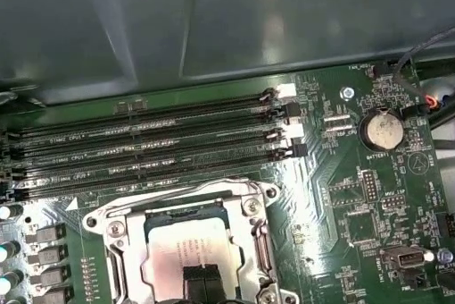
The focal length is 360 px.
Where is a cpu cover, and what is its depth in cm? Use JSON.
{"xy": [122, 238], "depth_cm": 17.7}
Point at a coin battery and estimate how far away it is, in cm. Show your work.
Location: (382, 130)
Endpoints: (364, 144), (399, 118)
Span in the image = √((399 − 364)² + (144 − 118)²) = 44 px
Actual span ≈ 2.3 cm
Depth = focal length × actual span ÷ span in the image = 360 × 2.3 ÷ 44 = 18.8 cm
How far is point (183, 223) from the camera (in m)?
0.175
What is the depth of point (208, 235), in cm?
17.5
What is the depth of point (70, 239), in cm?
17.9
